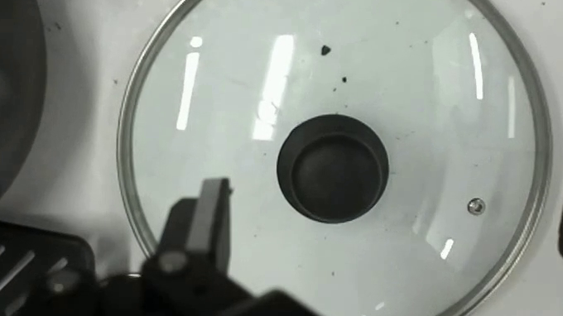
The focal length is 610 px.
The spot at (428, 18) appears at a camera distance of 13.3 in.
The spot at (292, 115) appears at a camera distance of 13.9 in.
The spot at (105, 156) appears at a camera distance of 14.5 in.
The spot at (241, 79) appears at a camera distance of 13.9 in.
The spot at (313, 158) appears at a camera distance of 12.0 in.
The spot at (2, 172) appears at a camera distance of 12.9 in.
